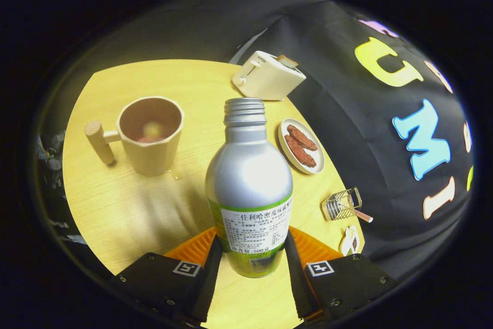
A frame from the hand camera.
1. Verify: width of the bottle > 4 centimeters? Reply YES or NO.
YES.
